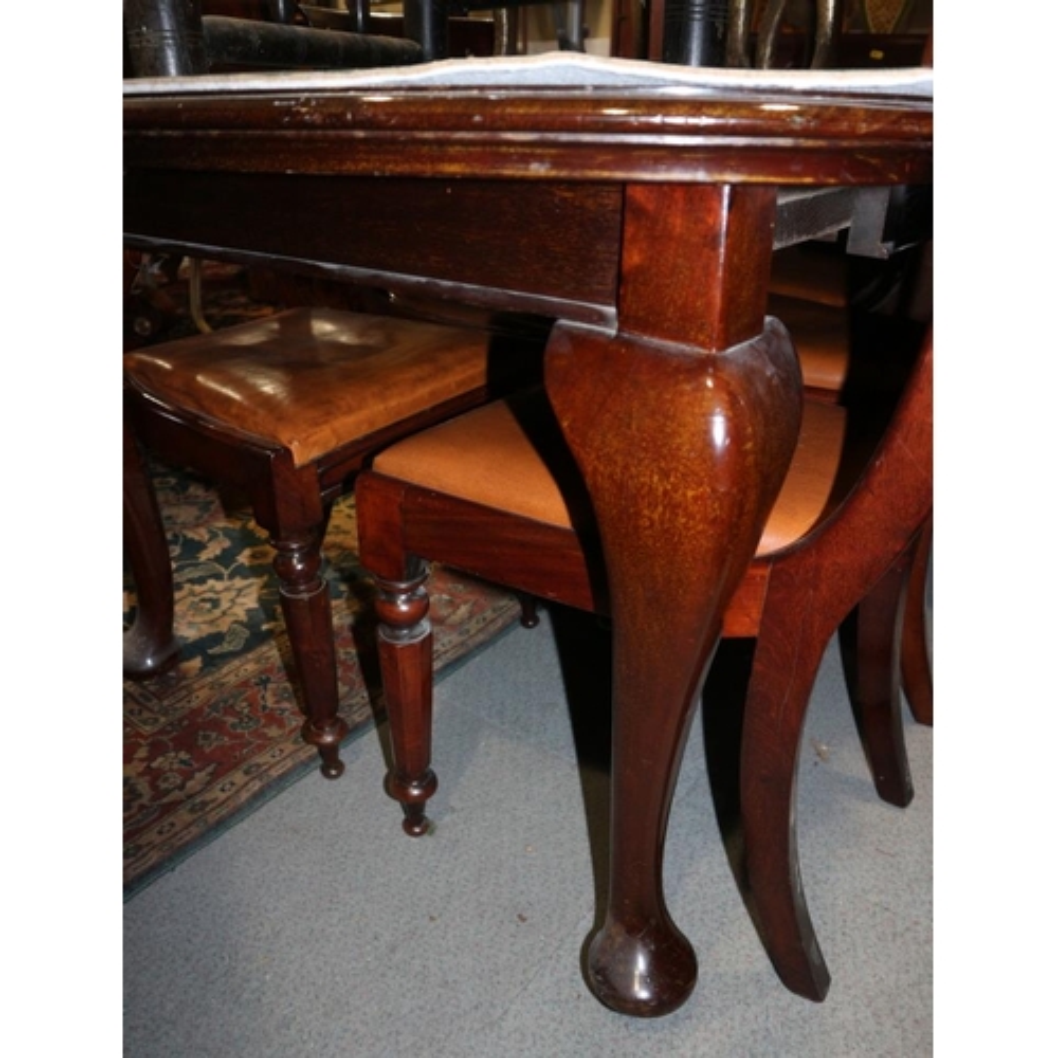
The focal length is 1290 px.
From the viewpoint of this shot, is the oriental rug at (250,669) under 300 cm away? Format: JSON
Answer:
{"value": true}
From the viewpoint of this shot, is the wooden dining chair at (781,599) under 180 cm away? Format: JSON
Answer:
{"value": true}
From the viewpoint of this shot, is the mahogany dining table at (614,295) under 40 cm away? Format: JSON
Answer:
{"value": false}
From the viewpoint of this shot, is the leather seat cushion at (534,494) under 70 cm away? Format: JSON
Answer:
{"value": false}
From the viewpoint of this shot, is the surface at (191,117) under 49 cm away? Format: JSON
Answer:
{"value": false}
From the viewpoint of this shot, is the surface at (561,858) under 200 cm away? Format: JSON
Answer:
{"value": true}
